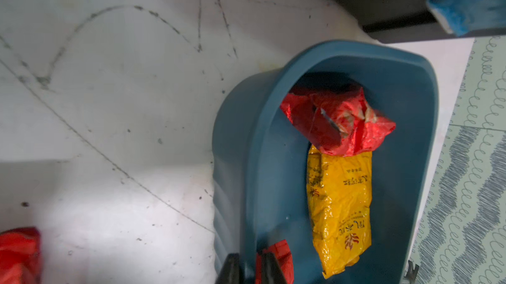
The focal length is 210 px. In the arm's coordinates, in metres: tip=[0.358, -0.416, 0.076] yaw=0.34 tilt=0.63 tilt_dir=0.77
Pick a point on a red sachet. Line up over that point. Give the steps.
Red sachet: pixel (337, 120)
Where the gripper would land: (250, 265)
Error right in the image: about 0.065 m
Error up in the image: about 0.058 m
Image right, in the arm's axes = (cos(yaw), sin(yaw)) = (cos(0.34), sin(0.34)) = (0.943, 0.333)
Image up, in the arm's axes = (-sin(yaw), cos(yaw)) = (-0.333, 0.943)
Move = error right * image right + error up * image up = 0.065 * (0.943, 0.333) + 0.058 * (-0.333, 0.943) = (0.042, 0.076) m
Target = tip + move = (0.358, -0.416) + (0.042, 0.076) = (0.400, -0.340) m
Length of the move = sqrt(0.042^2 + 0.076^2) = 0.087 m
Lined up before moving (within 0.02 m)? 0.087 >= 0.02, so no
